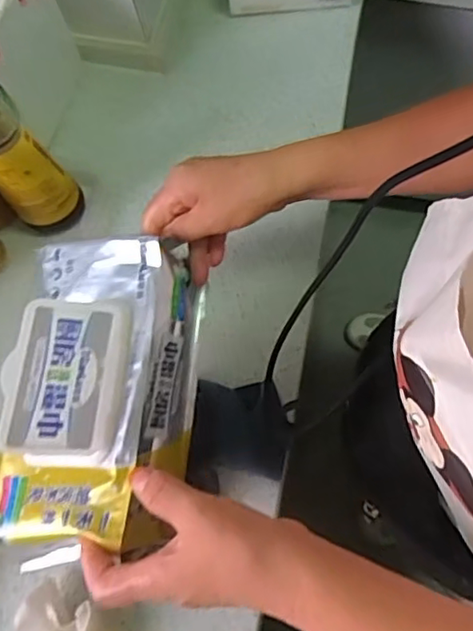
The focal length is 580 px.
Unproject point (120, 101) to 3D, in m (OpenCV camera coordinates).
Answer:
(-0.139, -0.268, 0.704)

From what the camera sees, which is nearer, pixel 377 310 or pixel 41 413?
pixel 41 413

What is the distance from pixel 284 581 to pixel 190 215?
9.67 inches

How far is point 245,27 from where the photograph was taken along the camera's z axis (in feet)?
2.355

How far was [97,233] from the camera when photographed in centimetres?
64.3

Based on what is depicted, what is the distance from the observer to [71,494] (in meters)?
0.415

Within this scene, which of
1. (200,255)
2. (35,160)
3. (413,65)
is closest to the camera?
(200,255)

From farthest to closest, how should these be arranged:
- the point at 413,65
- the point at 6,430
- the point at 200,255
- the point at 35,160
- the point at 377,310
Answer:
the point at 377,310 → the point at 413,65 → the point at 35,160 → the point at 200,255 → the point at 6,430

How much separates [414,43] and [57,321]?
0.802m

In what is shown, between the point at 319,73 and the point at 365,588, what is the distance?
1.890 feet

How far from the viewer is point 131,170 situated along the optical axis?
66.6cm

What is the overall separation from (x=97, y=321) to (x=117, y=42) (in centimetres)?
41.9

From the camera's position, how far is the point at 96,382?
1.364 feet

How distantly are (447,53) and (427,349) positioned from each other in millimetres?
856

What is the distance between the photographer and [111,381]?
419mm

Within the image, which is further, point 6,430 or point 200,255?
point 200,255

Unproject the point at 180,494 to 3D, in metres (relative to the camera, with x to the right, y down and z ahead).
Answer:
(-0.027, 0.095, 0.348)

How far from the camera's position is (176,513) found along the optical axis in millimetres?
345

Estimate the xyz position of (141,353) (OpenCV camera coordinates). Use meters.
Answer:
(-0.062, 0.022, 0.425)

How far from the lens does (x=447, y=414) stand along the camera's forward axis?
281mm

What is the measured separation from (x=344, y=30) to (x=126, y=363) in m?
0.540

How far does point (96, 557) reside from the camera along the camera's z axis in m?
0.391

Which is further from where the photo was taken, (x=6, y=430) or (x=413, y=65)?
(x=413, y=65)
